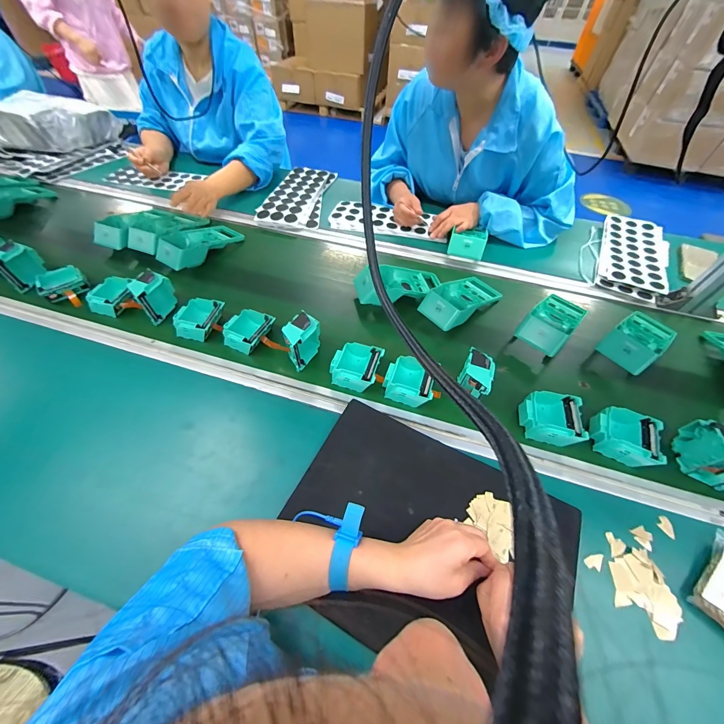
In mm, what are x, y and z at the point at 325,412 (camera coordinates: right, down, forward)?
(-59, 80, 500)

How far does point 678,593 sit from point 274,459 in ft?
1.693

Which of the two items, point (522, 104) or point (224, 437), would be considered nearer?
point (224, 437)

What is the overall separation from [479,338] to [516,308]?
5.10 inches

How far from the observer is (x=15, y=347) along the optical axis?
61.7cm

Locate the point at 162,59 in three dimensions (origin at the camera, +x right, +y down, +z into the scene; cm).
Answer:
(-58.9, -89.3, 91.9)

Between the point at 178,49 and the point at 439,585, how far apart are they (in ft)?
4.672

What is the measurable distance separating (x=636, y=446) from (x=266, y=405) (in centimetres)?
54.9

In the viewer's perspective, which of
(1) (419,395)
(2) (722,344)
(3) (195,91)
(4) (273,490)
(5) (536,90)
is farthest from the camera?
(3) (195,91)

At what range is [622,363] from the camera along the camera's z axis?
0.549m

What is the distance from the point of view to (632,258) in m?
0.738

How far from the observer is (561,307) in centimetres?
64.2

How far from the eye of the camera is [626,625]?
35.3cm

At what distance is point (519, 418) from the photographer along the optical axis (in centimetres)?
50.1

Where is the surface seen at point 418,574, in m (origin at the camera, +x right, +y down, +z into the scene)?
(0.056, 0.211, 0.310)

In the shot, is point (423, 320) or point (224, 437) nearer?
point (224, 437)

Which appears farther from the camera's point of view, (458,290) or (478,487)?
(458,290)

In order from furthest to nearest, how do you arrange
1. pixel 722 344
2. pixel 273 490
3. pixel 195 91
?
pixel 195 91, pixel 722 344, pixel 273 490

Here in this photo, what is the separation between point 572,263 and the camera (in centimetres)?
75.8

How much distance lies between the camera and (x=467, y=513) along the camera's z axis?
40.6 centimetres

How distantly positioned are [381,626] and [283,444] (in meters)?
0.243

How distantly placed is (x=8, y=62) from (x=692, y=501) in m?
2.523

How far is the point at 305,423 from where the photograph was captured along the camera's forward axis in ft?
1.579
